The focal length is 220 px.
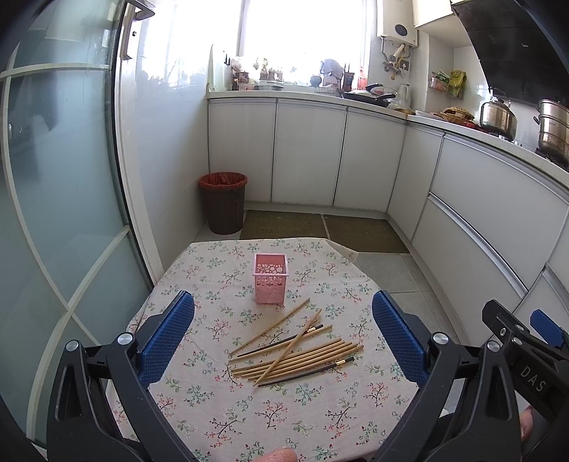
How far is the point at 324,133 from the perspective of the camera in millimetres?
1149

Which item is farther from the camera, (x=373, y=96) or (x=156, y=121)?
(x=373, y=96)

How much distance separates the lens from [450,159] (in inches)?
29.05

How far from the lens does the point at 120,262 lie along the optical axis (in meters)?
0.396

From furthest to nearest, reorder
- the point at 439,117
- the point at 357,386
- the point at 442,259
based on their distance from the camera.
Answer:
the point at 439,117, the point at 442,259, the point at 357,386

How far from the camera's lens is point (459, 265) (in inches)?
26.98

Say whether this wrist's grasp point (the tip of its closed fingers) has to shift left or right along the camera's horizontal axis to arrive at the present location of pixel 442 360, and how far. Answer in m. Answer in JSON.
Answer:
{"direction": "right", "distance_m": 0.056}

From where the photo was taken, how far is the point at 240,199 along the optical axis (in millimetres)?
1151

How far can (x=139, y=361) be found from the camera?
0.060 m

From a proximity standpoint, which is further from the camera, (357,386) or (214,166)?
(214,166)

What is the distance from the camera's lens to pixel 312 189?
1.350m

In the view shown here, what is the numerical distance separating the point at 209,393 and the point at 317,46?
2.139 meters

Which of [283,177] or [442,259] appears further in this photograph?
[283,177]

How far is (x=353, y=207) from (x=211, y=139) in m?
1.004

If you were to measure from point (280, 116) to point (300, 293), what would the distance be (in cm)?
97.7

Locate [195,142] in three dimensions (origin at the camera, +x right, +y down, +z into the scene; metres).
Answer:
(-0.462, -0.467, 1.006)

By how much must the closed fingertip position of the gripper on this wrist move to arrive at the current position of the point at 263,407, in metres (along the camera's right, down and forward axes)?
(-0.037, 0.271, 0.162)

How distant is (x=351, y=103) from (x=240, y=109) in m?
0.624

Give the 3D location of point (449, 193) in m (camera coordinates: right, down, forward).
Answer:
(0.738, -0.175, 0.767)

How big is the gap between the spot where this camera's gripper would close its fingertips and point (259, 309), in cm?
39.2

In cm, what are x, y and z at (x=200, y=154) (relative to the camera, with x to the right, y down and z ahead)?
(-46.6, -43.4, 109.7)

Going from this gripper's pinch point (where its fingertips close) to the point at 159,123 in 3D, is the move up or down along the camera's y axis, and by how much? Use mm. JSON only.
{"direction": "up", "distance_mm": 431}

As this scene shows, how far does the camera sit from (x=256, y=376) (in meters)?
0.343

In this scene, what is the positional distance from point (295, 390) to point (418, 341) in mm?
359

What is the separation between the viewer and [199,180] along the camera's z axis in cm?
109.7

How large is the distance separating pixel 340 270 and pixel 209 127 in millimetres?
1072

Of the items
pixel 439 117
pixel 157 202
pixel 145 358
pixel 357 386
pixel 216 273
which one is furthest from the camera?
pixel 439 117
